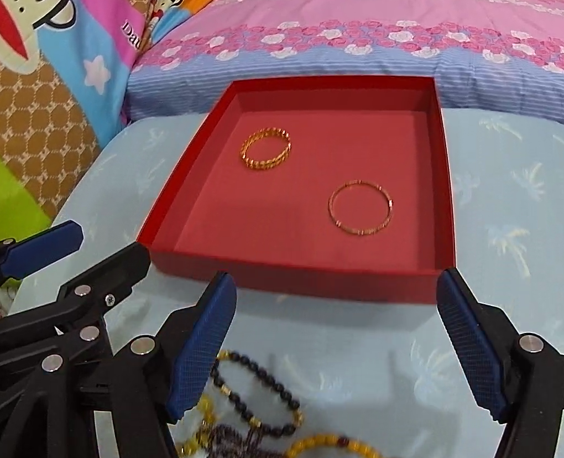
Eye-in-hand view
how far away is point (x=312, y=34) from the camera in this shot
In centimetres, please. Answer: About 46.4 centimetres.
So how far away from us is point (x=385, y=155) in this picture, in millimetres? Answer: About 328 millimetres.
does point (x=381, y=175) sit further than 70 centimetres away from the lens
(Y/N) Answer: N.
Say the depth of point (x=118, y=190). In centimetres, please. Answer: About 39.2 centimetres.
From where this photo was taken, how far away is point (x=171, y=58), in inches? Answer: About 20.2 inches.
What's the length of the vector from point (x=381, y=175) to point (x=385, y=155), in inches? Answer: About 1.1 inches.
